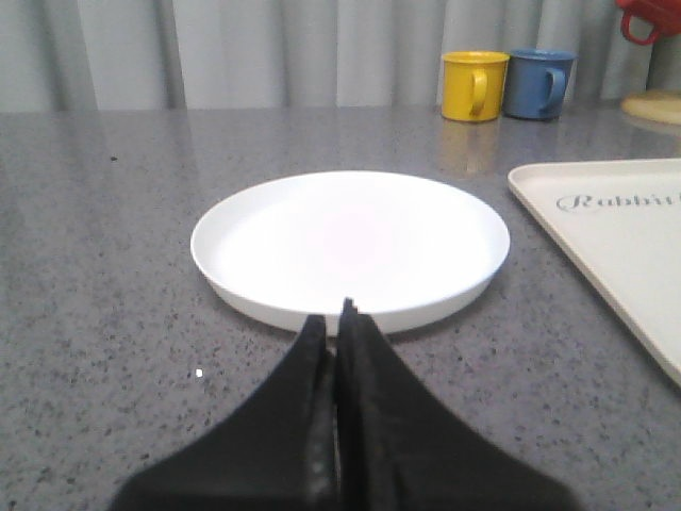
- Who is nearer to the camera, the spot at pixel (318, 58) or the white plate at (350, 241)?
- The white plate at (350, 241).
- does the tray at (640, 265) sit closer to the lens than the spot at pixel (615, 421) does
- No.
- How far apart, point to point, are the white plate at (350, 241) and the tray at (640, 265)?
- 166 mm.
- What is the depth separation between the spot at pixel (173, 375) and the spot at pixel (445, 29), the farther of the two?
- 441 mm.
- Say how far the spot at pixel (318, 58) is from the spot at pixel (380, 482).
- 669 mm.
